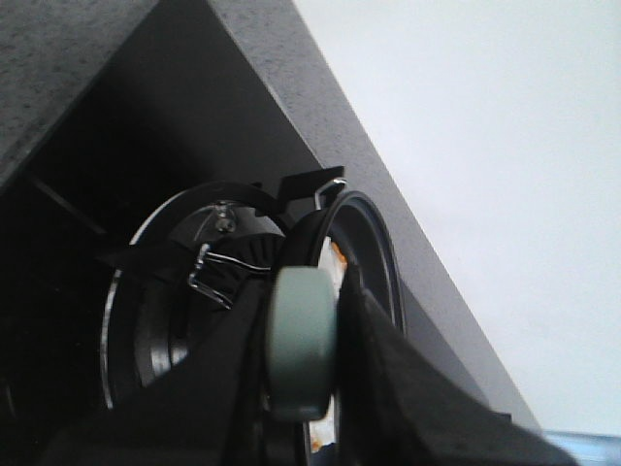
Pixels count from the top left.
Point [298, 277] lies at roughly 4.5 in from the camera.
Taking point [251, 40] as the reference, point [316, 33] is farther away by 2.9 in.
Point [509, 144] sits 18.3 in from the camera.
